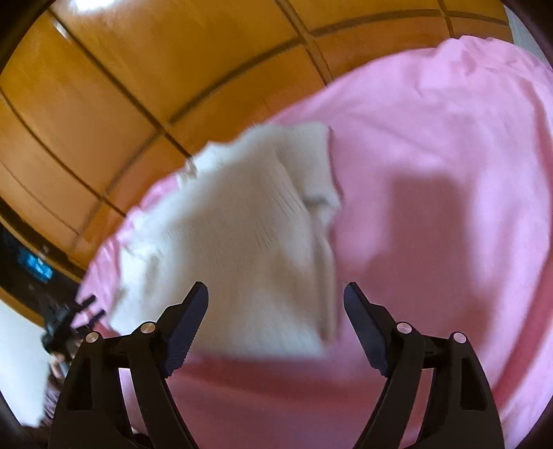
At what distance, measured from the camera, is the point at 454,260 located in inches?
5.35

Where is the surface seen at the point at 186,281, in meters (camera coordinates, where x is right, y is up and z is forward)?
(-0.116, -0.064, 0.261)

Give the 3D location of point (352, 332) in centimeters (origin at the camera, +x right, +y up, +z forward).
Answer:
(6.6, -8.3, 15.7)

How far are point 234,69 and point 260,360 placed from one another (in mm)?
477

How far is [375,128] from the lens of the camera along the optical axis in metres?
0.246

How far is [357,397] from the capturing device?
0.123 metres

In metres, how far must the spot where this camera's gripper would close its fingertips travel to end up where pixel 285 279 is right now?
0.079

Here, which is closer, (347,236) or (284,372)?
(284,372)

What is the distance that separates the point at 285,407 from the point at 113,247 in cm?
72.0

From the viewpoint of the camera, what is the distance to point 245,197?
0.280 meters

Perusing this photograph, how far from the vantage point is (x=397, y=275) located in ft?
0.530

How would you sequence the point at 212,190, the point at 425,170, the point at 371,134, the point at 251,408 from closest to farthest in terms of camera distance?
the point at 251,408 → the point at 425,170 → the point at 371,134 → the point at 212,190

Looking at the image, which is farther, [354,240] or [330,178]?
[330,178]

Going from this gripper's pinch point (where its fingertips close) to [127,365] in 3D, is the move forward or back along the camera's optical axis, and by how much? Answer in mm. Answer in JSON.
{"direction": "back", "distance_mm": 72}

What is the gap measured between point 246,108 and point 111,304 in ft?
1.947

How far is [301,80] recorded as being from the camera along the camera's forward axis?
358mm

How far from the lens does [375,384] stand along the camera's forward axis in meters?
0.124

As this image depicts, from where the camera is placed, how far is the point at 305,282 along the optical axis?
19.8cm

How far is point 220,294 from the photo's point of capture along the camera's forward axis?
0.231 meters

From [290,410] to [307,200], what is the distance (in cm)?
22.2

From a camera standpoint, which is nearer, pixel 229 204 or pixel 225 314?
pixel 225 314

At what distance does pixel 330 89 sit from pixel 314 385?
0.434m

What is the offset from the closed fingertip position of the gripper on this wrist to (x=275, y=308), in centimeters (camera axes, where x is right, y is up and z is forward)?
(0.1, -3.4, 6.4)

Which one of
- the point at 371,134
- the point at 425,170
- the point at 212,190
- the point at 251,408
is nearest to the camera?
the point at 251,408

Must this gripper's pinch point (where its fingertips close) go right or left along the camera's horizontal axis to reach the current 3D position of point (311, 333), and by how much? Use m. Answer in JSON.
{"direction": "right", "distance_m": 0.031}

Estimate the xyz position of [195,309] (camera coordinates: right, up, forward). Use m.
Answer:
(-0.039, -0.038, 0.096)

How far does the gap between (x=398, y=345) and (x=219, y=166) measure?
13.24 inches
